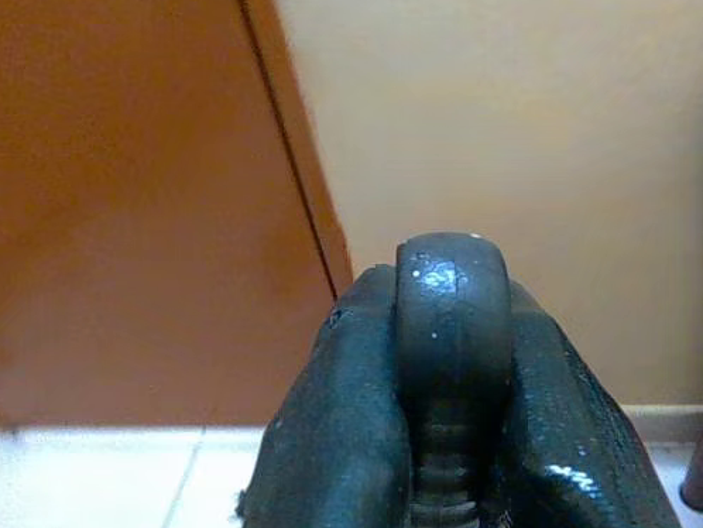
I want to know how far the point at x=453, y=89 is from the camera.
[A] 42 in [B] 23 in
Answer:
[B]
Please report the distance between the lens and the point at x=415, y=315.
[A] 3 in [B] 4 in
Answer:
[A]
camera-to-point at x=603, y=69 minus camera-to-point at x=551, y=345?
[A] 11 in [B] 18 in [C] 30 in
Answer:
[B]
Roughly how far is the point at x=453, y=89 from the point at x=603, y=69 in the actual scene?
[A] 6 in [B] 10 in
Answer:
[A]
Estimate the real-world distance between the point at x=551, y=345 and the point at x=364, y=338.
[A] 1 in [B] 5 in [C] 3 in [D] 2 in
Answer:
[A]
What's the z-distance of the point at x=208, y=24 from the camera?
[A] 34 in [B] 23 in
Answer:
[B]
Check whether the distance from the camera to the point at x=462, y=376 exceeds 6 in.
[A] No [B] Yes
Answer:
[A]
